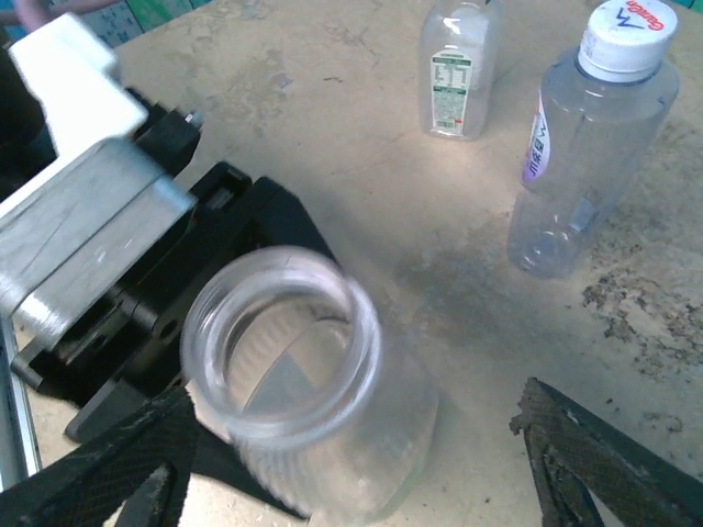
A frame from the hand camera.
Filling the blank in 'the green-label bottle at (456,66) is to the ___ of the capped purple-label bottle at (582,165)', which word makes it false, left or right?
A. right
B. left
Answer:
A
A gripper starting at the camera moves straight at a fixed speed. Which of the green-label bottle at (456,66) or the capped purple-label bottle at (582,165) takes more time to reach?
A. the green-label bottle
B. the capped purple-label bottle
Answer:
A
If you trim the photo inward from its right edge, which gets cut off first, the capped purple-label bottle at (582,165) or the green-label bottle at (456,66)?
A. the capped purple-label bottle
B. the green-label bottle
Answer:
A
